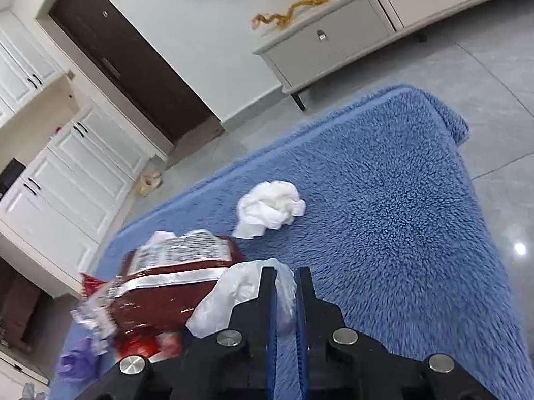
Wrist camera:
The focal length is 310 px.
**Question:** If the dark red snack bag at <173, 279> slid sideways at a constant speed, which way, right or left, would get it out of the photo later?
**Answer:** right

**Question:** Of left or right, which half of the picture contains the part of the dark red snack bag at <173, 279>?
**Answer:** left

